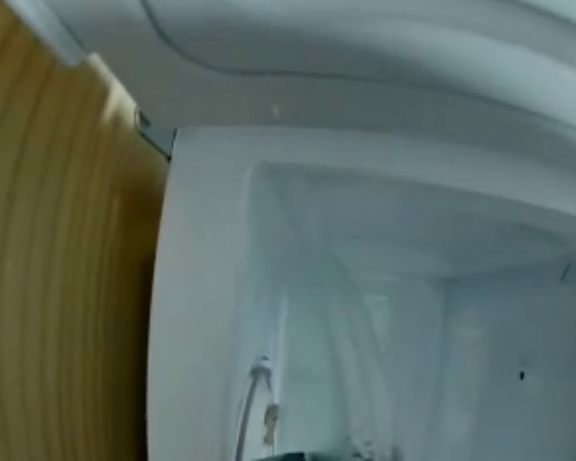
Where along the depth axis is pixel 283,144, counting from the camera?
Approximately 9 centimeters.

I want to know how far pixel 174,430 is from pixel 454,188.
Approximately 11 centimeters.

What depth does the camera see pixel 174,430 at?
Approximately 7 centimeters.

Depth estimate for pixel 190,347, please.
Approximately 8 centimeters.

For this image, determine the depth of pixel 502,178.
Approximately 8 centimeters.

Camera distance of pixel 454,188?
Approximately 8 centimeters.

